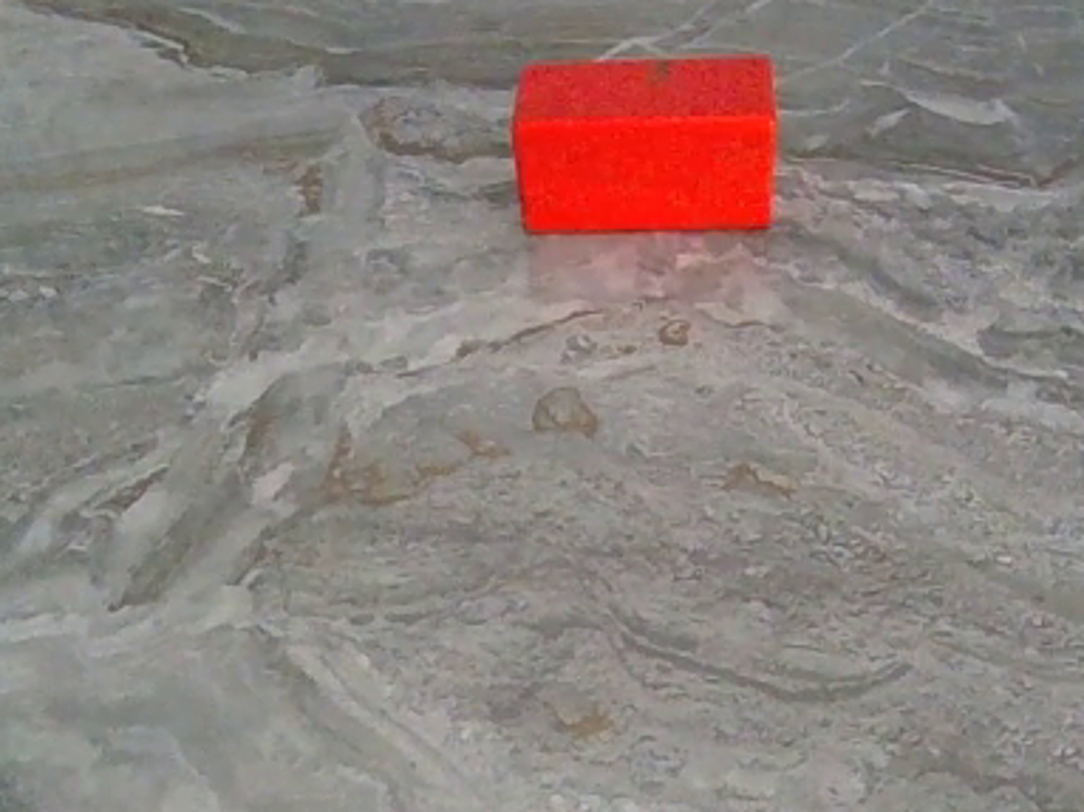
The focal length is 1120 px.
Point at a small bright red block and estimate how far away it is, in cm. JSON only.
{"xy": [643, 145], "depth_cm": 25.4}
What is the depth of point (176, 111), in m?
0.33
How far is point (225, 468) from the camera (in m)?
0.23
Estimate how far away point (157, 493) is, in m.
0.23
